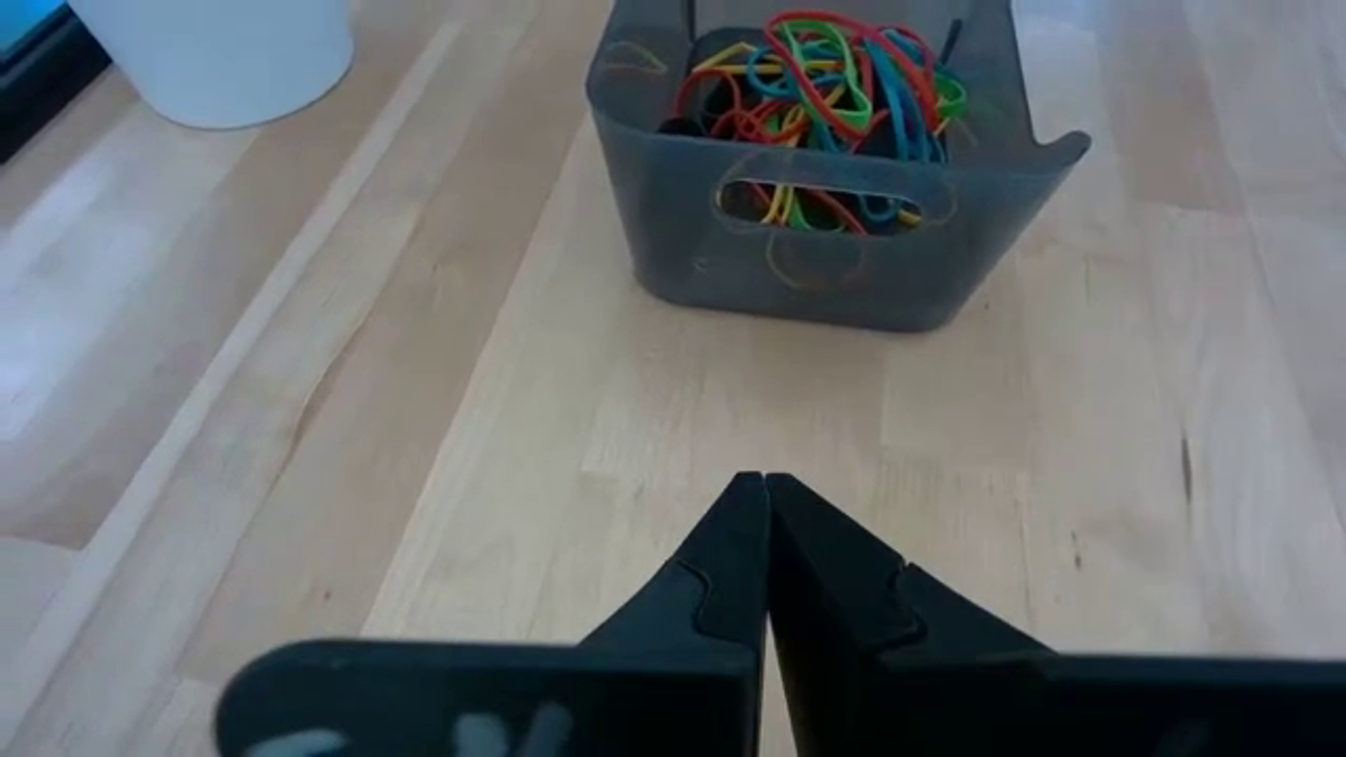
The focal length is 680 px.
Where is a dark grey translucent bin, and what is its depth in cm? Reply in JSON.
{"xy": [718, 261], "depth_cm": 22.2}
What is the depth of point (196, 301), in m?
0.254
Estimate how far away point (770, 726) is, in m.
0.177
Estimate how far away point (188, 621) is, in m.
0.193
